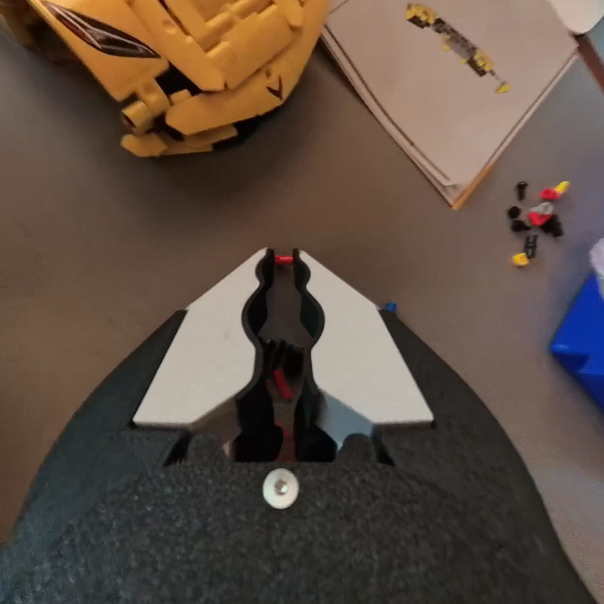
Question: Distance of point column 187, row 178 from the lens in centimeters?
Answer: 13.9 centimeters

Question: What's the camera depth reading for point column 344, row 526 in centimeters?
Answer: 4.8 centimeters

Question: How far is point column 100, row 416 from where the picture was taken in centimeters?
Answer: 6.4 centimeters

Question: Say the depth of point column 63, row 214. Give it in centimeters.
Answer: 12.1 centimeters

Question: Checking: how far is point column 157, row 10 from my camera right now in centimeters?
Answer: 9.8 centimeters

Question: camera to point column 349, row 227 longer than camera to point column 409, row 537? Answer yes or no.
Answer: yes

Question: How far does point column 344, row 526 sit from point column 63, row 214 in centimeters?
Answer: 15.1 centimeters

